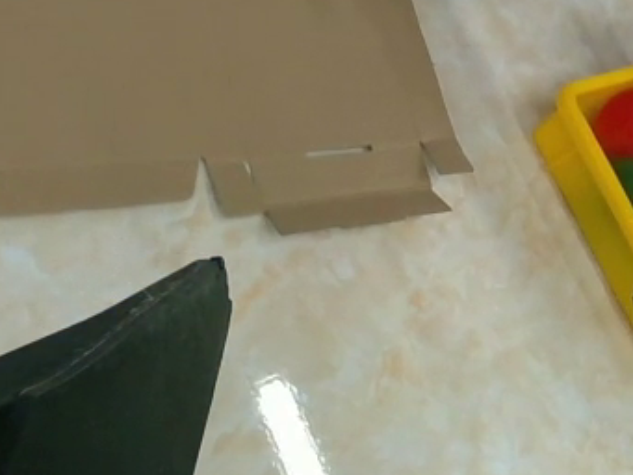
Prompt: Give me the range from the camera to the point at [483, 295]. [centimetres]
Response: 51.3

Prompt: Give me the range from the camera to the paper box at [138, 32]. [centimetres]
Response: 47.4

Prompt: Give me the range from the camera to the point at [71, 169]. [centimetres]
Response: 42.9

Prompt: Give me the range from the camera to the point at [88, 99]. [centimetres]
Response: 44.6

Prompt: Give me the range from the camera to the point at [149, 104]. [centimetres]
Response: 46.0

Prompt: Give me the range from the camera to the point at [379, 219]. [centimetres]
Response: 49.8

